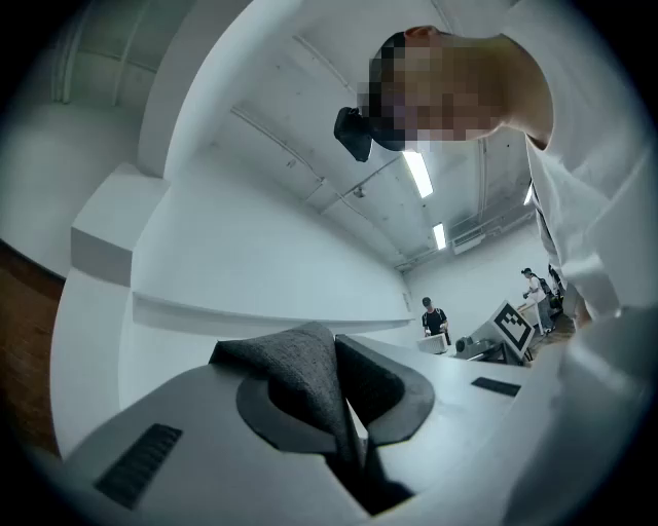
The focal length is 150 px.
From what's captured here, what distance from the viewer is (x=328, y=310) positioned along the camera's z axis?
5.624 feet

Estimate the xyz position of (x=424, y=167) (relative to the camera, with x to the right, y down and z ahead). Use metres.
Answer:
(1.257, -1.222, 1.669)

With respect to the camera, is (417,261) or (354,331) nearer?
(354,331)

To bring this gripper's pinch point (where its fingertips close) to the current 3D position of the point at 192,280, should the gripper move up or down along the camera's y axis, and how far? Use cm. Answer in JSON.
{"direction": "down", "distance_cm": 8.1}

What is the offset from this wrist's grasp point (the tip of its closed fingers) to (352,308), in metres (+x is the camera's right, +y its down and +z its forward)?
(0.324, 0.603, 1.961)

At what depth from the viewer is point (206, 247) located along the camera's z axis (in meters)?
1.011

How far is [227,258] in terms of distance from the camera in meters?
1.117

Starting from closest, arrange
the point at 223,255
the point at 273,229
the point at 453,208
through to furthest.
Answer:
the point at 223,255, the point at 273,229, the point at 453,208

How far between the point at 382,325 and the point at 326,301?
5.761 feet

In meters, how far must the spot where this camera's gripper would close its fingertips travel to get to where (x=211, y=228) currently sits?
1.418

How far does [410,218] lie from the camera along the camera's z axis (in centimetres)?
320.2

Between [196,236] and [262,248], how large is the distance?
23.03 inches

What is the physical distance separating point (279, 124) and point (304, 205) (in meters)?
1.185

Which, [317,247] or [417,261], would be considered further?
[417,261]

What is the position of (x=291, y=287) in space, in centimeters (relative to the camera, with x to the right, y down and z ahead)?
(-35.5, 25.5, 148.2)

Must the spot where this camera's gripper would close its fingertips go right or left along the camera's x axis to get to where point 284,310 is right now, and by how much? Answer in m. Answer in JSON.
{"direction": "left", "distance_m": 0.392}

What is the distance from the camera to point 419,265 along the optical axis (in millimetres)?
4830

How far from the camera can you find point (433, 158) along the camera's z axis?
2037mm

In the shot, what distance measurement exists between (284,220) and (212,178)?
923 millimetres

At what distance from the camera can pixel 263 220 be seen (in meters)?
1.578

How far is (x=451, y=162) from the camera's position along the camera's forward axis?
2.082m

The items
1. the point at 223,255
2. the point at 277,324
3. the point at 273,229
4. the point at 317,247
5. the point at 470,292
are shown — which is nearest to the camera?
the point at 223,255

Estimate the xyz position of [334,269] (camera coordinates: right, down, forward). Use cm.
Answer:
(9.4, 12.1, 217.3)

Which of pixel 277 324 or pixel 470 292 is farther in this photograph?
pixel 470 292

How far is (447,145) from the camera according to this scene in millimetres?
1814

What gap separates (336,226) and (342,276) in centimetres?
105.0

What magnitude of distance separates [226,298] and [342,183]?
229.3 centimetres
